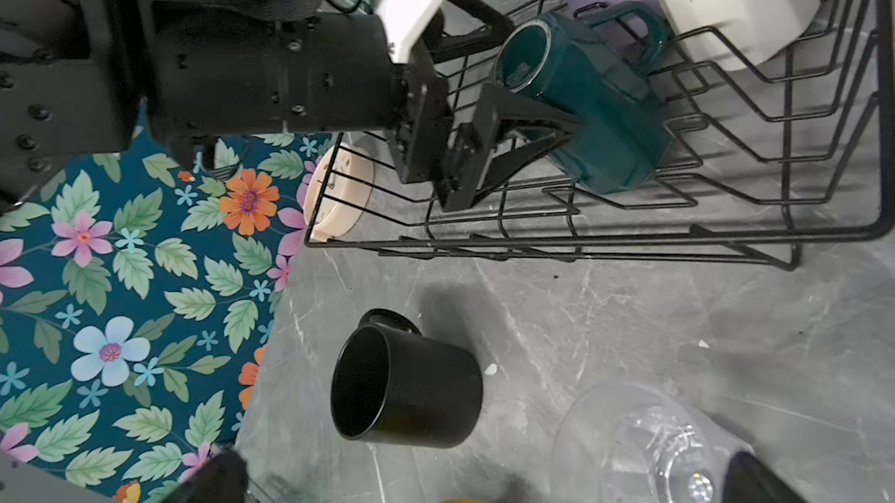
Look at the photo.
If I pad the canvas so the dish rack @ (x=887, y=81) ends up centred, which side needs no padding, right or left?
Left
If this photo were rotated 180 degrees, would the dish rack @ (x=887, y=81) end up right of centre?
No
